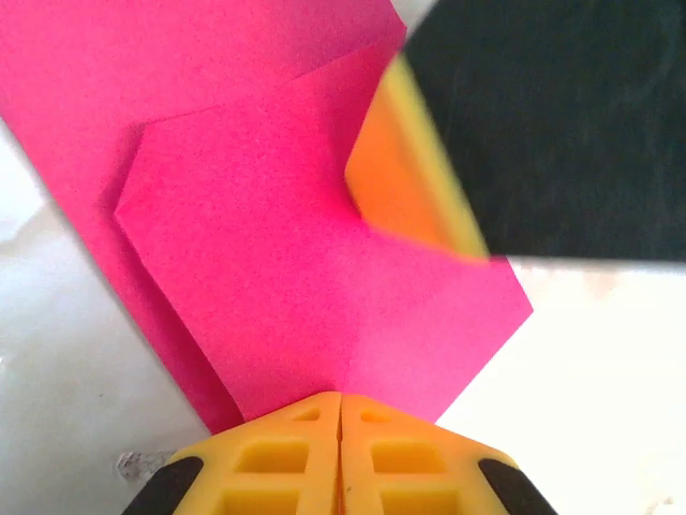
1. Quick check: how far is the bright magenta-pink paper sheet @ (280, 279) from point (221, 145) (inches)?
approx 1.2 inches
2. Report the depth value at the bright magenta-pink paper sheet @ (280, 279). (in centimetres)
Looks like 9.1 centimetres.
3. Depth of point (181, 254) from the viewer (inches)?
Approximately 3.2 inches.
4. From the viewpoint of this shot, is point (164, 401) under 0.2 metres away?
yes
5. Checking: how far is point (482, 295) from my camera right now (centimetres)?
Approximately 12.1 centimetres.
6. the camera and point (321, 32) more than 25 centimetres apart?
no
